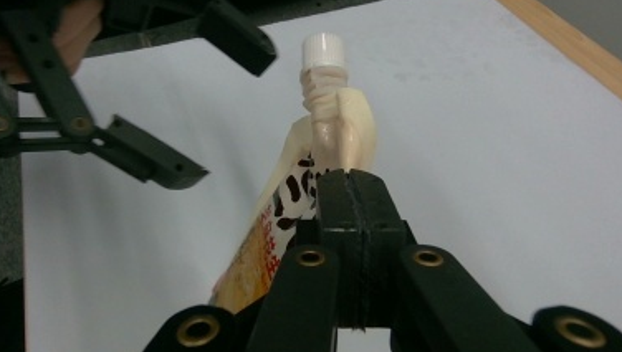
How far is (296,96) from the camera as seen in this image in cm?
31.9

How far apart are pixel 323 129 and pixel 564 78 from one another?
0.356m

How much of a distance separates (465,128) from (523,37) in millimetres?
165

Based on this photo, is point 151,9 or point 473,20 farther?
point 473,20

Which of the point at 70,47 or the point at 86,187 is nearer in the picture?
the point at 70,47

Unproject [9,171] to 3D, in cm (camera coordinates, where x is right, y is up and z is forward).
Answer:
(-90.8, 1.5, 107.8)

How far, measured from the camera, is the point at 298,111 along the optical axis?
1.015 ft

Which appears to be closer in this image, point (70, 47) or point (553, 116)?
point (70, 47)

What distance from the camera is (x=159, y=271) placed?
22.6 centimetres

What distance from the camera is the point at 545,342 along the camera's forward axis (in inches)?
2.13

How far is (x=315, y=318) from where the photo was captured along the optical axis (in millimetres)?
56

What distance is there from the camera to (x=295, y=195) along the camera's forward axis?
138 millimetres

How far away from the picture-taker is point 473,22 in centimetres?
39.6

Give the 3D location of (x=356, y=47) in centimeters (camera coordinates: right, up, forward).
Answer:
(4.6, 13.0, 36.2)

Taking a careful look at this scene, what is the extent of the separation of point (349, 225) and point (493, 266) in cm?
19.9

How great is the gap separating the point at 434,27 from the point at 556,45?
14.4 centimetres

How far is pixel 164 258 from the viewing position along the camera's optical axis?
0.231 meters

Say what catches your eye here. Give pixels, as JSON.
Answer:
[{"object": "pouch", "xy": [336, 121]}]
